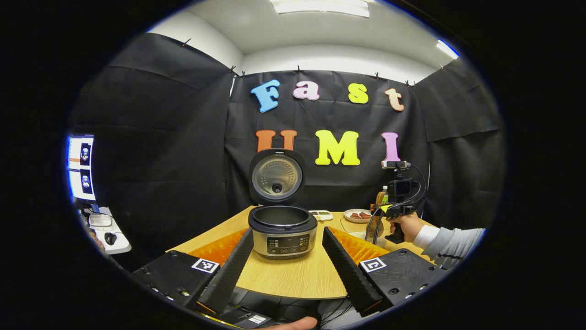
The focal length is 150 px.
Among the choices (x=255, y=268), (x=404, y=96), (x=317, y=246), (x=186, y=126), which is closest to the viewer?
(x=255, y=268)

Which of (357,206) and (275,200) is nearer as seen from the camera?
(275,200)

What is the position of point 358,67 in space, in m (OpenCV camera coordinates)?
(0.666, -1.165, 1.029)

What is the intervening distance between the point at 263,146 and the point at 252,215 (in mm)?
740

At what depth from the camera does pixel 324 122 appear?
1.06 metres

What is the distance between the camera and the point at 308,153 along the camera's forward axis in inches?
42.03

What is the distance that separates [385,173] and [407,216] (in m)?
0.82

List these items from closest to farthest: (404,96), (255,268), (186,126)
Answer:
(255,268) < (186,126) < (404,96)

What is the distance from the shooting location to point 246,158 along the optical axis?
3.500 feet

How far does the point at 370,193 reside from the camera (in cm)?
99.6

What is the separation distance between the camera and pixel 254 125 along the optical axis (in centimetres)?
108.9

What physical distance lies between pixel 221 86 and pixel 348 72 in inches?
44.67

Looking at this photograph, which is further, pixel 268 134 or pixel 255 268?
pixel 268 134

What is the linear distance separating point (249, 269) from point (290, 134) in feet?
3.26

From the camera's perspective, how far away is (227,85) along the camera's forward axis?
3.224 ft

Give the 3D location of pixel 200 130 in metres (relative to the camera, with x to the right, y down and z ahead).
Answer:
(-0.641, -0.290, 0.835)

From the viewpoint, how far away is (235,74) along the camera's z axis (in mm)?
1031

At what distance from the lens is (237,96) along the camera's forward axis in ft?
3.50

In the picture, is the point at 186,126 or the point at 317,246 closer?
the point at 317,246

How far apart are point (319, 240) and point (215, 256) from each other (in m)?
0.53

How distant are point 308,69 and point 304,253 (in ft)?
5.11

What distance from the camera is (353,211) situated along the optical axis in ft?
2.72

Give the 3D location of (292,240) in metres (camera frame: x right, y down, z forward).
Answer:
(-0.002, 0.231, 0.361)
